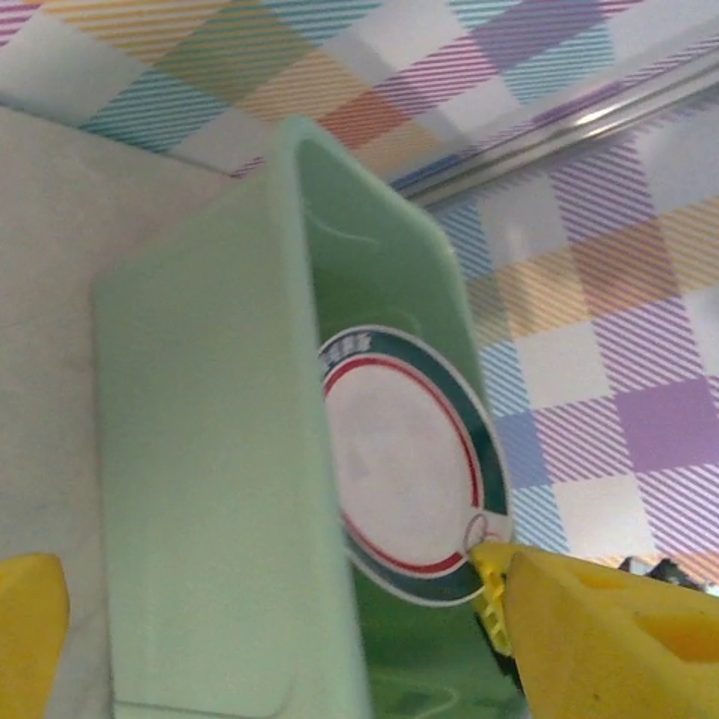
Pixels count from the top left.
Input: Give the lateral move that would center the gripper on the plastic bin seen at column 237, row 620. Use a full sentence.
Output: The horizontal offset in the image from the tool tip to the plastic bin seen at column 237, row 620 is 2.1 cm left.
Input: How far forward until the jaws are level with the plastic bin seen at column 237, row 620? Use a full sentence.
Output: Along the gripper's pointing direction, the plastic bin seen at column 237, row 620 lies ahead of the fingertips by 13.3 cm.
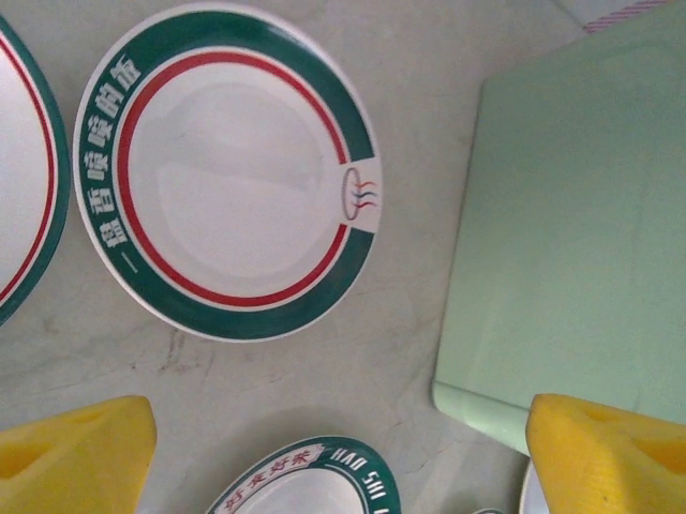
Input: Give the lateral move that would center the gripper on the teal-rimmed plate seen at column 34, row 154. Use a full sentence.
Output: The horizontal offset in the image from the tool tip to the teal-rimmed plate seen at column 34, row 154 is 13.2 cm left.
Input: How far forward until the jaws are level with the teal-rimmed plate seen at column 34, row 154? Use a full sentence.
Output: Along the gripper's pointing direction, the teal-rimmed plate seen at column 34, row 154 lies ahead of the fingertips by 11.5 cm.
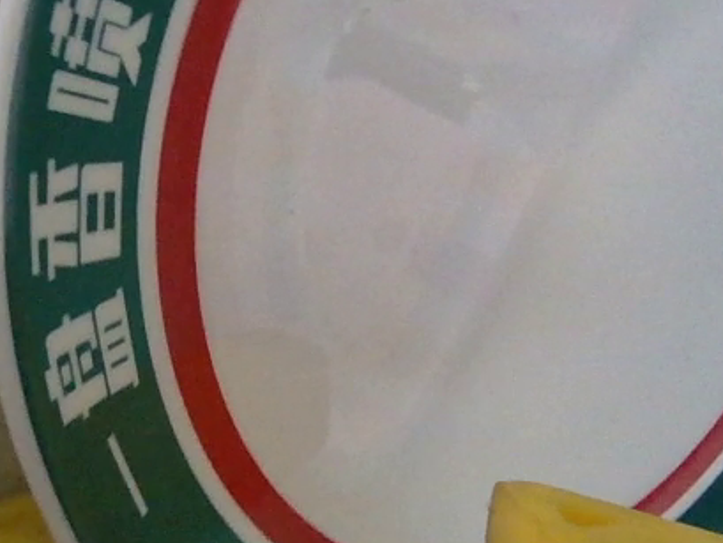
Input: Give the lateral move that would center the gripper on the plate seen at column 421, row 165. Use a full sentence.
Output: The horizontal offset in the image from the tool tip to the plate seen at column 421, row 165 is 1.9 cm right.
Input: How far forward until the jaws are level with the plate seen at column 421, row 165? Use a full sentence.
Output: Along the gripper's pointing direction, the plate seen at column 421, row 165 lies ahead of the fingertips by 2.9 cm.
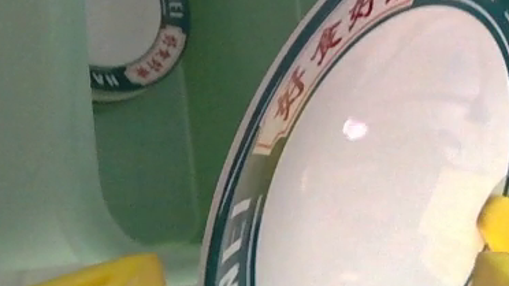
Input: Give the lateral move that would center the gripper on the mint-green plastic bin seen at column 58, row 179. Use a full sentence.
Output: The horizontal offset in the image from the tool tip to the mint-green plastic bin seen at column 58, row 179 is 9.7 cm left.
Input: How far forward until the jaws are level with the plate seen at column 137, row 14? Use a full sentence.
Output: Along the gripper's pointing direction, the plate seen at column 137, row 14 lies ahead of the fingertips by 38.2 cm.
